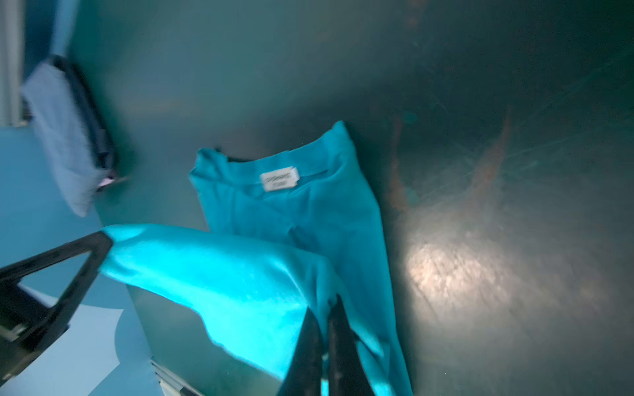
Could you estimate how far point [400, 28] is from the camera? 12 centimeters
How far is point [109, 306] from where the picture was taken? 60 centimeters
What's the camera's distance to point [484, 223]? 12 centimeters
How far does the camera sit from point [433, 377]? 16 centimeters
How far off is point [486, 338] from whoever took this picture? 14 centimeters
